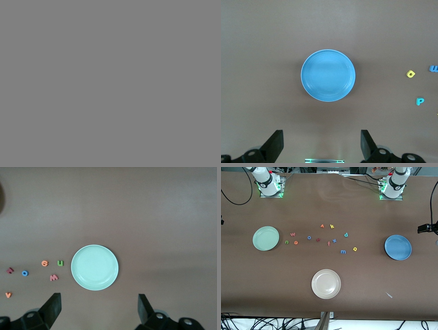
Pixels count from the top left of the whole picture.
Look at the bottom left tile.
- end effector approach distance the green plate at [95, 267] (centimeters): 39.9
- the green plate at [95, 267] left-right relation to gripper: left
